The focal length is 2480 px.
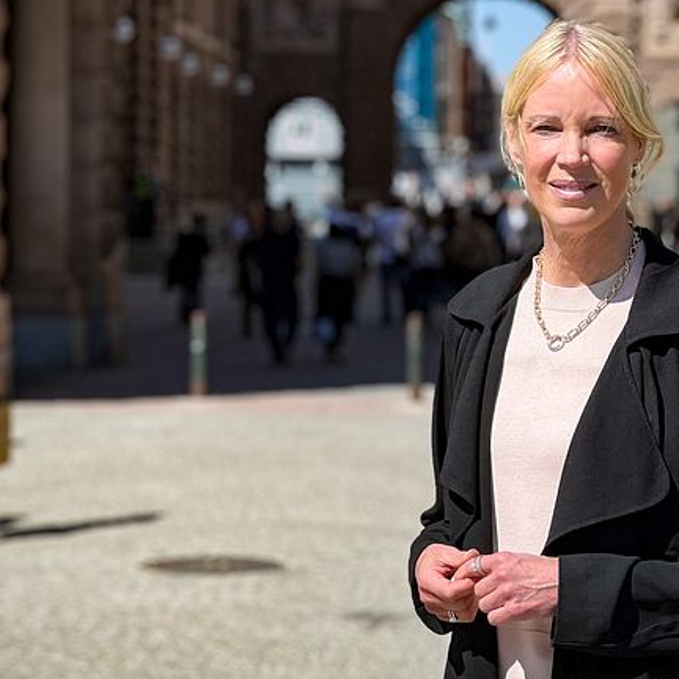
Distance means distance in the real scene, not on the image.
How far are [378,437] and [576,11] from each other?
42593mm

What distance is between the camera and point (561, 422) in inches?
140

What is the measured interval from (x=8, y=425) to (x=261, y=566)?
164cm

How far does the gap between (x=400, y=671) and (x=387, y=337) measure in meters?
21.8

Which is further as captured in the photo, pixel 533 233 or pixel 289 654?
pixel 533 233

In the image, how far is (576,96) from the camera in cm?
352

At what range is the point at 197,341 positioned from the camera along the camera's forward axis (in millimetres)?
19739

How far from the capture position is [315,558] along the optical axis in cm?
1126

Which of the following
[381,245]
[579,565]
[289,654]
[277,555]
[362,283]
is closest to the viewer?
[579,565]

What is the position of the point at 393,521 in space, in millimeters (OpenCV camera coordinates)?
(275, 922, 12608)

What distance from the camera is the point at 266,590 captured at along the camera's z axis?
407 inches

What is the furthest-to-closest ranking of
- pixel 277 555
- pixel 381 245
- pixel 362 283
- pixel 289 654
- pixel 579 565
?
pixel 362 283, pixel 381 245, pixel 277 555, pixel 289 654, pixel 579 565

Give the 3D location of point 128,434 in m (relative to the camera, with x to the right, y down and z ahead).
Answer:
(-1.45, 0.65, 16.98)

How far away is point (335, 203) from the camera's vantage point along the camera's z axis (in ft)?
221

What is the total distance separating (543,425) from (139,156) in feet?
142

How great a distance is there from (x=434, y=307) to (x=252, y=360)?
377 inches

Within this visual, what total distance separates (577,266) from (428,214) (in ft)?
95.6

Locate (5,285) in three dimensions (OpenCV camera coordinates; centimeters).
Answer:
(-305, -49, 2256)

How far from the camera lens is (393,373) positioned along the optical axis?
23784 mm

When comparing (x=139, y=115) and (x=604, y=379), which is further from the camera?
(x=139, y=115)

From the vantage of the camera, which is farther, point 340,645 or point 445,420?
point 340,645

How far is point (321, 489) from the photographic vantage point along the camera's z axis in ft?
45.8

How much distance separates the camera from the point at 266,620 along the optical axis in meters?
9.65
